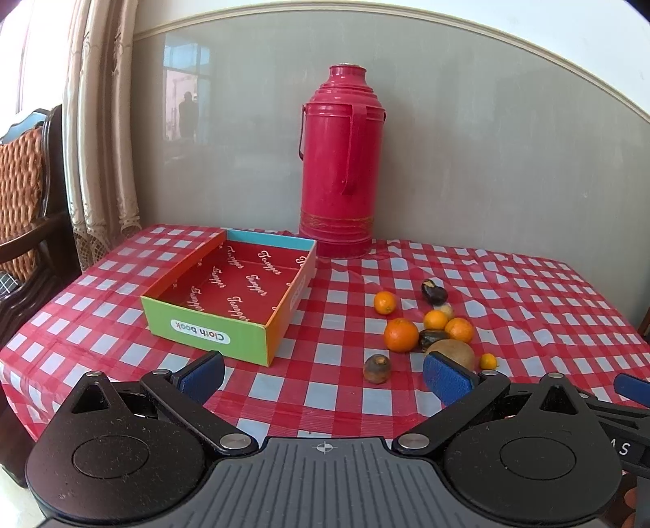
In camera coordinates, point (262, 328) has a depth of 28.7 centimeters.
In camera coordinates, point (560, 357) has a depth of 33.1 centimeters.
In camera coordinates, point (100, 153) has a depth of 54.1 centimeters.
In camera coordinates, point (497, 276) has a depth of 53.4 centimeters.
In camera coordinates, point (488, 300) has a depth of 46.9 centimeters.
In camera coordinates, point (378, 128) has a depth of 48.3 centimeters.
From where the picture was taken, point (92, 304) is about 37.2 centimeters away.
The estimated distance from point (560, 357) to point (378, 128) is 47.8 centimeters.
